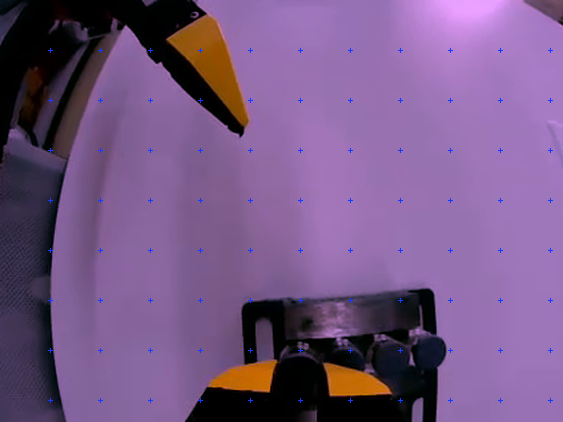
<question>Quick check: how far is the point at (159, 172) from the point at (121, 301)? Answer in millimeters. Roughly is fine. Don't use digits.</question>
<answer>One hundred eleven millimetres</answer>
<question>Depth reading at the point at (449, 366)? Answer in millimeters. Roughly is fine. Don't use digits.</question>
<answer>One hundred sixty-three millimetres</answer>
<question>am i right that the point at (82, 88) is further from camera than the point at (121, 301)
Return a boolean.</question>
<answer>True</answer>
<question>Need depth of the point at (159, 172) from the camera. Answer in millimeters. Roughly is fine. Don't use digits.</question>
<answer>Two hundred twenty-three millimetres</answer>
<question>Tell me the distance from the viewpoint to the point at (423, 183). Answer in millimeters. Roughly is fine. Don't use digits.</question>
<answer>Two hundred nine millimetres</answer>
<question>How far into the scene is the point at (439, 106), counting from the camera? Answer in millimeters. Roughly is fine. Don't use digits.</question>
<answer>Two hundred thirty-five millimetres</answer>
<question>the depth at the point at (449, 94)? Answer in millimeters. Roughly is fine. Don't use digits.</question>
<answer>Two hundred forty millimetres</answer>
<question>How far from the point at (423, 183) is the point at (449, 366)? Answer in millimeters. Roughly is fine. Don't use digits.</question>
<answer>One hundred forty-eight millimetres</answer>
